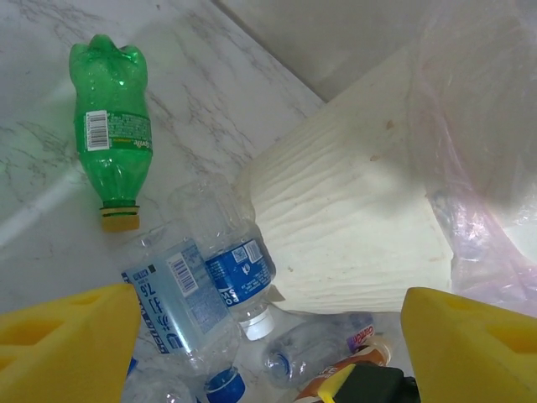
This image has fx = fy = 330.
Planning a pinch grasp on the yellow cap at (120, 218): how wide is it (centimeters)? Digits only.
2.0
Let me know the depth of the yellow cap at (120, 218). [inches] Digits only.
10.7
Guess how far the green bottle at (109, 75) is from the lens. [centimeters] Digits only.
26.8
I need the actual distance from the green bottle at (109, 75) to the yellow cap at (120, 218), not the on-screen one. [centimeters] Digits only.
11.8
